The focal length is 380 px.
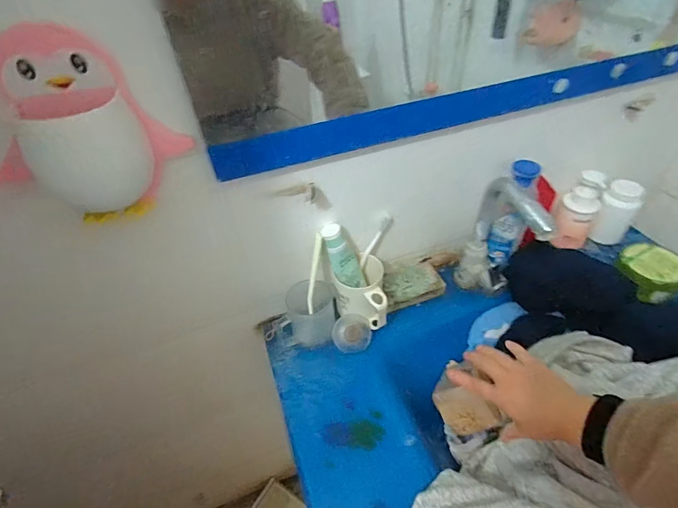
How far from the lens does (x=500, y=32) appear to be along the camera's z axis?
3.292ft

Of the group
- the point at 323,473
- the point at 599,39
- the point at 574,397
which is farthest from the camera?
the point at 599,39

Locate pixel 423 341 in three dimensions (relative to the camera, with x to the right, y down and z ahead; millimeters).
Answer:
(150, 154, 675)

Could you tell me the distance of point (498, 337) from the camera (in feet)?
2.169

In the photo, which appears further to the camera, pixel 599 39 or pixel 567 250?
pixel 599 39

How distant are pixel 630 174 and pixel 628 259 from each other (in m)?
0.298

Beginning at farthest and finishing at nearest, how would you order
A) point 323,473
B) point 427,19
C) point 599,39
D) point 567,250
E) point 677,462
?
point 427,19, point 599,39, point 567,250, point 323,473, point 677,462

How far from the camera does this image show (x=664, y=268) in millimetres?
626

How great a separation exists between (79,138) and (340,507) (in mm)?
494

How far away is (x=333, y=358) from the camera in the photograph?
0.611m

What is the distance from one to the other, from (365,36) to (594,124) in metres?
1.320

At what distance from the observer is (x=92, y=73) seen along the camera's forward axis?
1.157 ft

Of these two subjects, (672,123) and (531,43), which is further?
(531,43)

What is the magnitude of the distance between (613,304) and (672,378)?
191 mm

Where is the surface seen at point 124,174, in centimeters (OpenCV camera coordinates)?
(-22.2, -8.2, 39.3)

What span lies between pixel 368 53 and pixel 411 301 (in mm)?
1590

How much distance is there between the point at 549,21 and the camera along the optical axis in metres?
0.878

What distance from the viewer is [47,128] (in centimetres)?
32.3

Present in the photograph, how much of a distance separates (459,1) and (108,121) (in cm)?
116.6

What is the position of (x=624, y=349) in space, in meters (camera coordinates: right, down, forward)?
(0.412, 0.138, 0.550)

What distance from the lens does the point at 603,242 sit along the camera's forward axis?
0.751m

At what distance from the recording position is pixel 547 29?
892 millimetres
